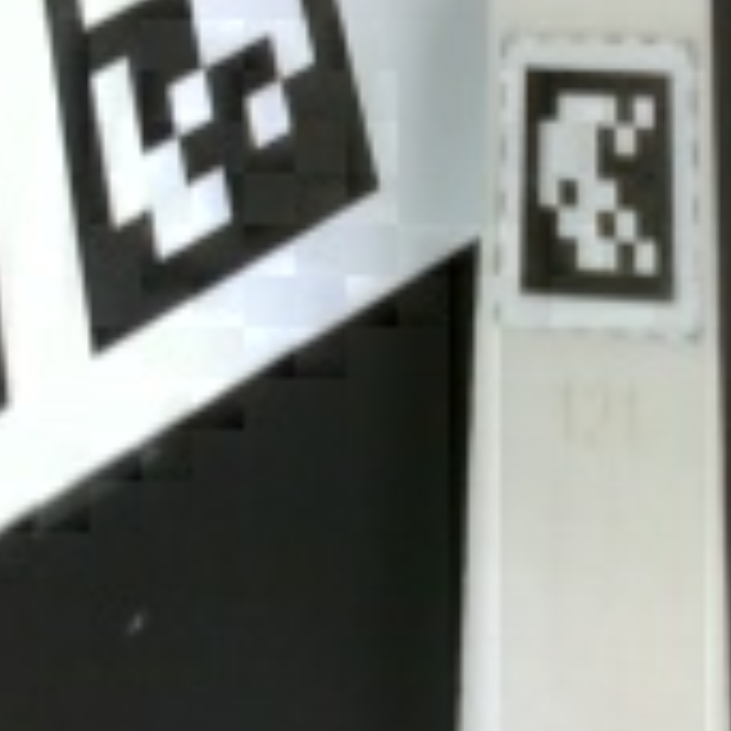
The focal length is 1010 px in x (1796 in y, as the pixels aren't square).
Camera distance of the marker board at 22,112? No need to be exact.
About 0.18 m.
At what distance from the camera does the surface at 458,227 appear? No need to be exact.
About 0.17 m.
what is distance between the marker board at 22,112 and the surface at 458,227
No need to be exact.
About 0.08 m.
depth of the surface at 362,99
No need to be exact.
About 0.17 m.
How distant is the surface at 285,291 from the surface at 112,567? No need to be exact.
About 0.04 m.
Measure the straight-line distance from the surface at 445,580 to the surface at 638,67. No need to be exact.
About 0.05 m.
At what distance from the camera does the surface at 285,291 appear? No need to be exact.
About 0.17 m.
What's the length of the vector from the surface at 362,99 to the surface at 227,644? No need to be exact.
About 0.06 m.
